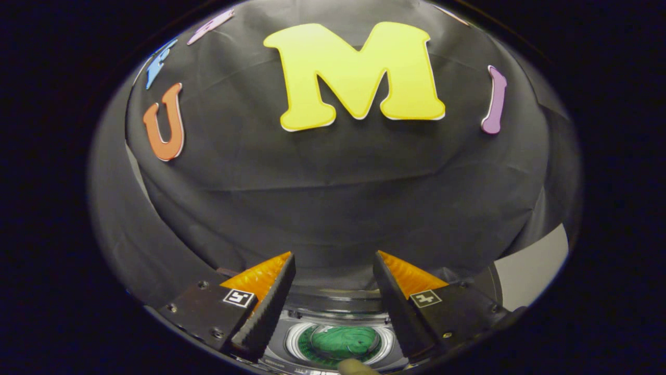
Q: Could you check which is nearer to the camera, point <221, 209> or point <324, 110>?
A: Point <324, 110>.
Q: What's the camera depth reading for point <363, 222>? Roughly is fine.
A: 0.45 metres.
Q: Does point <333, 222> lie beyond 0.27 metres of the camera?
A: Yep.
Q: how far away is point <287, 73> from the camera in this shot
Roughly is fine.
A: 0.24 metres.
Q: Estimate the camera's range to point <213, 125>. Roughly is fine.
A: 0.30 metres.
Q: What's the distance to point <272, 292> from the camera position? Roughly is fine.
A: 0.08 metres.
